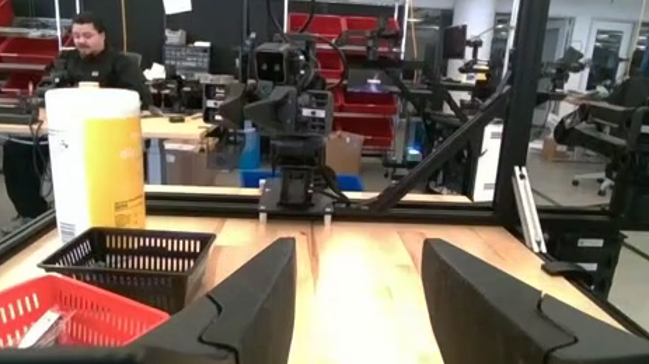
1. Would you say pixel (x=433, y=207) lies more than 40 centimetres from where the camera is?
Yes.
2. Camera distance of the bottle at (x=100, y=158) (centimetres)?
53.3
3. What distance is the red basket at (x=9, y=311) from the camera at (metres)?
0.383
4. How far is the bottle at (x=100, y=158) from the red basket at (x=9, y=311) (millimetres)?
204
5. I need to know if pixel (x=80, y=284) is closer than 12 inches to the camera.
No.
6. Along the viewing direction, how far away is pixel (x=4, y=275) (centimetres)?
52.2
